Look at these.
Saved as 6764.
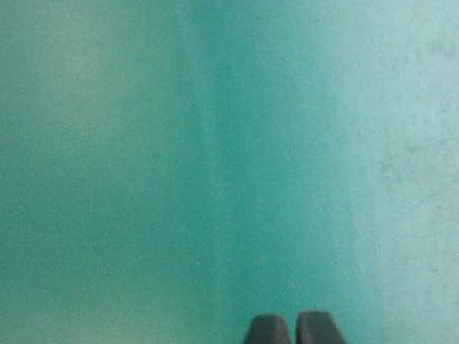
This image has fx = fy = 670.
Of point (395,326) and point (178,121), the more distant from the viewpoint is point (178,121).
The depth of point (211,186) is 0.336 m.
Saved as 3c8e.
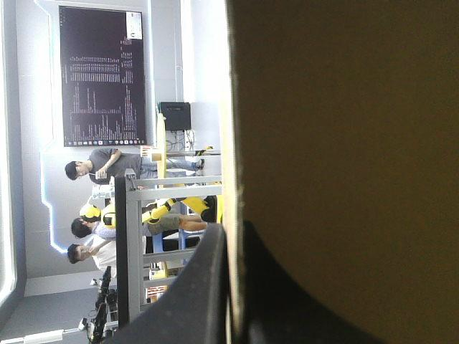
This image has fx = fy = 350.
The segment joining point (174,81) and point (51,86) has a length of 1.682 m.
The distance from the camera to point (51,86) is 4.911 m.
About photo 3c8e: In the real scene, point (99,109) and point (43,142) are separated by 0.865 m, point to point.
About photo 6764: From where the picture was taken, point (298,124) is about 0.335 m away.
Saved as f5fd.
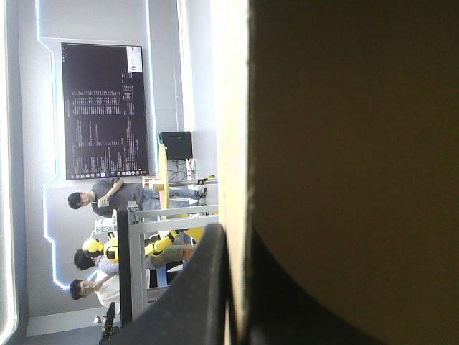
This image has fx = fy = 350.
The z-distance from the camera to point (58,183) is 4.979 m.
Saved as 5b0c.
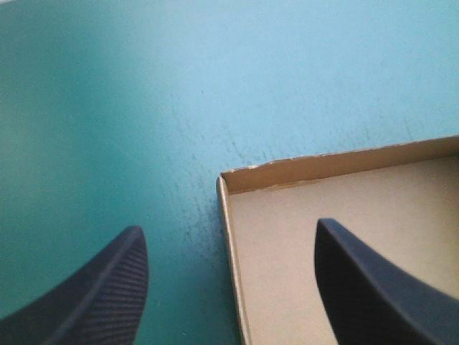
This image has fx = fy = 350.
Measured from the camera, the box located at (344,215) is 0.377 m away.
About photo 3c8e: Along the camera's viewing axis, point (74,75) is 4.988 m out.
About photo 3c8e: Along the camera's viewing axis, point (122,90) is 5.175 m out.
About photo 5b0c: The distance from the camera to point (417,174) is 0.389 m.
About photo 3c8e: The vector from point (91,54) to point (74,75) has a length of 0.394 m.
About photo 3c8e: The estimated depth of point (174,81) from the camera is 5.382 m.
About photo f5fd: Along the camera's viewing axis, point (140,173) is 5.295 m out.
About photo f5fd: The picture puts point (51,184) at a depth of 4.957 m.
